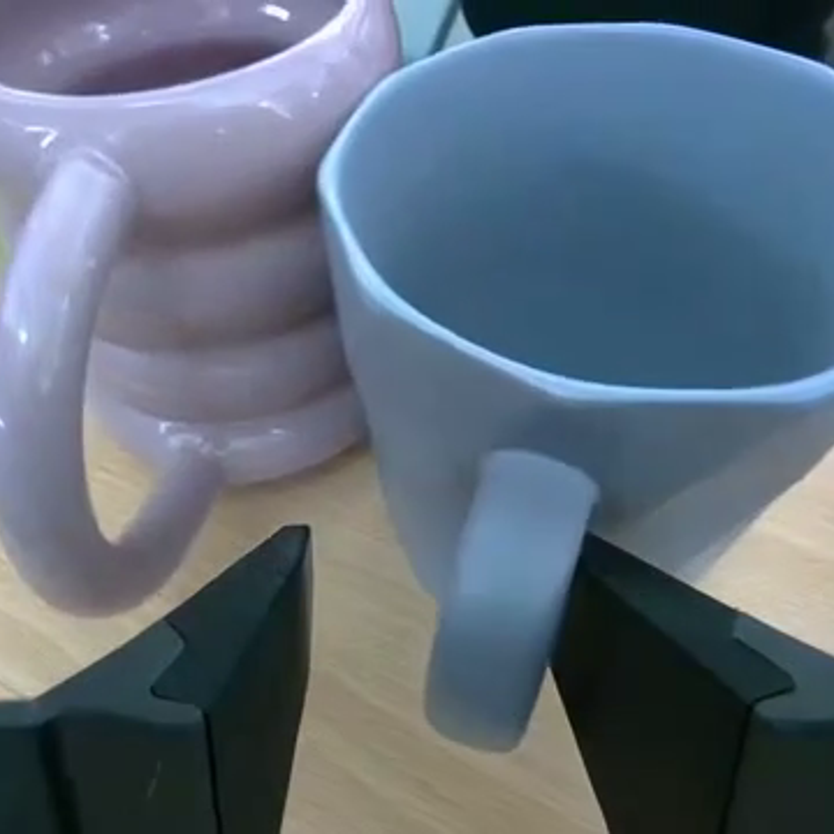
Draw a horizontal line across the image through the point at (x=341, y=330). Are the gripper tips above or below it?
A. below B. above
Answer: A.
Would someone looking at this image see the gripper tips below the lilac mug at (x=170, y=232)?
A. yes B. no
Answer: A.
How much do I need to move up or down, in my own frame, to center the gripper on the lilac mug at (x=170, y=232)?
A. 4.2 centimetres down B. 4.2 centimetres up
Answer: B.
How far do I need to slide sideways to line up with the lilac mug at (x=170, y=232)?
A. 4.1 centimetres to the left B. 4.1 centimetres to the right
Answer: A.
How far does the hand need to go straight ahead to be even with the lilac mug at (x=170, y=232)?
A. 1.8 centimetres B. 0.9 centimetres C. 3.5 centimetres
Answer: C.
